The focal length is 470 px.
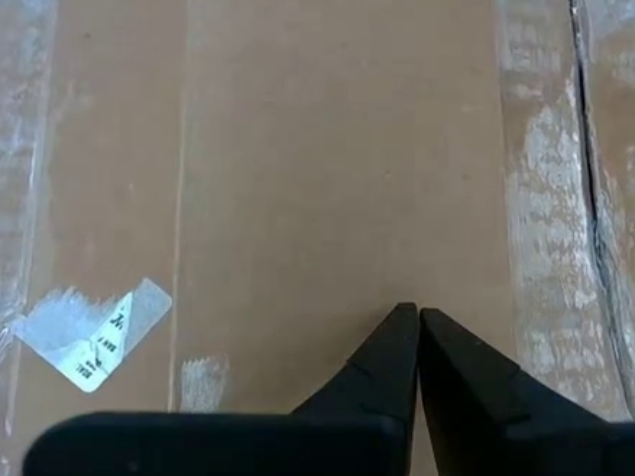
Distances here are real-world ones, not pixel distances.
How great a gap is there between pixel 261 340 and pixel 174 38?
0.288 ft

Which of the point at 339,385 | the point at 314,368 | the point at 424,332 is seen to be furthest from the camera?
the point at 314,368

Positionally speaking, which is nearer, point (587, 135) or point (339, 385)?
point (339, 385)

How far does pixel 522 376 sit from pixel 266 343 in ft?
0.227

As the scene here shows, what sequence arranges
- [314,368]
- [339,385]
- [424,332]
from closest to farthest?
[339,385] < [424,332] < [314,368]

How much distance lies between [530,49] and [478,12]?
0.019m

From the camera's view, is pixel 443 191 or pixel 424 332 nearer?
pixel 424 332

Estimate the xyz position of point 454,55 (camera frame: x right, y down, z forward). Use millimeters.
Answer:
(39, -52, 129)

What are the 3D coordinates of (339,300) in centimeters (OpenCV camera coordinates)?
(0.6, 1.6, 11.9)

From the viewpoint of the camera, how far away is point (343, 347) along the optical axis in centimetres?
11.7

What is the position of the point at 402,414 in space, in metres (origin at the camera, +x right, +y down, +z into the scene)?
(0.011, 0.023, 0.059)

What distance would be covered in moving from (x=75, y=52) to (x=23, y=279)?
6.4cm

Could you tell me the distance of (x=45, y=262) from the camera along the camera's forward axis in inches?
5.12

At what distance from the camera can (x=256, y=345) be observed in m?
0.121

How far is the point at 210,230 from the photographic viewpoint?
0.127 m

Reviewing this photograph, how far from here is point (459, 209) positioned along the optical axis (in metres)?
0.120

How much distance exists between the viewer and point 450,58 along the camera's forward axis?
129 millimetres

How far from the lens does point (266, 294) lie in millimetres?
122

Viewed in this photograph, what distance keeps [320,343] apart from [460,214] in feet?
0.161

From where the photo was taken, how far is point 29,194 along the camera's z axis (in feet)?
0.438

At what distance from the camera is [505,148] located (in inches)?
4.86

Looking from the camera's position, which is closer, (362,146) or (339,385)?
(339,385)

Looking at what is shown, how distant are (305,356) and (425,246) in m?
0.041
